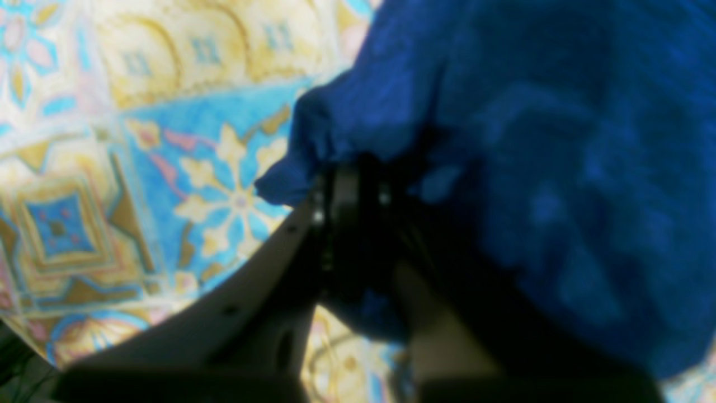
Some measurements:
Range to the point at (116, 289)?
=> ~14.5 centimetres.
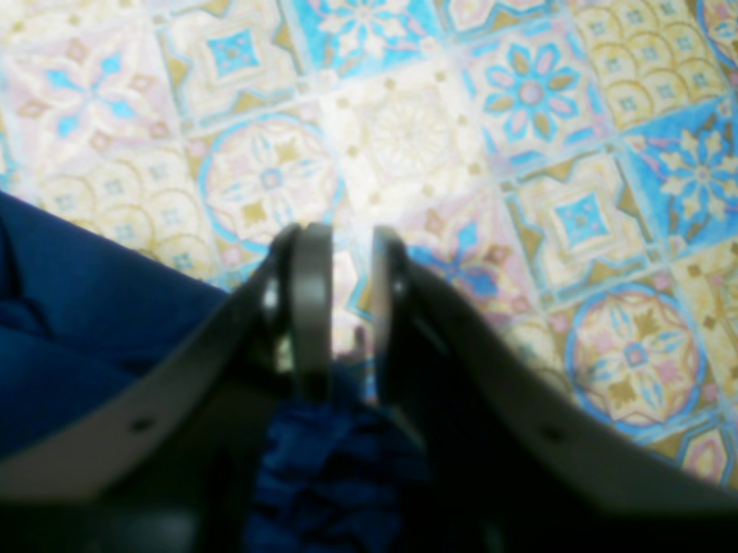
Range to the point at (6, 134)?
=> ~23.0 centimetres.
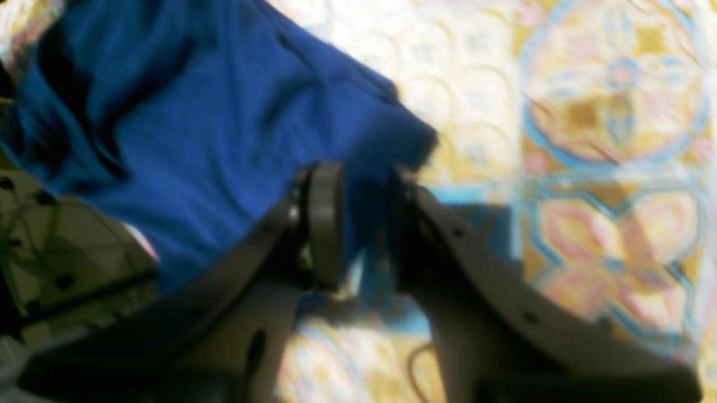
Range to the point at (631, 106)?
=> ~14.2 centimetres.
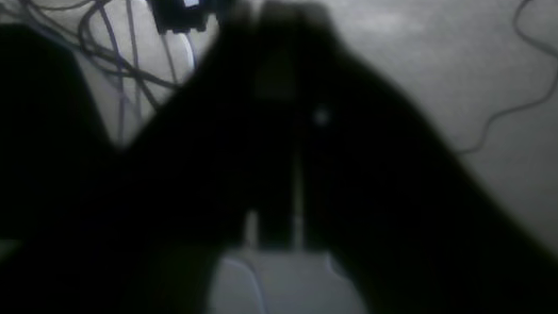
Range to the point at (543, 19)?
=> ~69.7 centimetres.
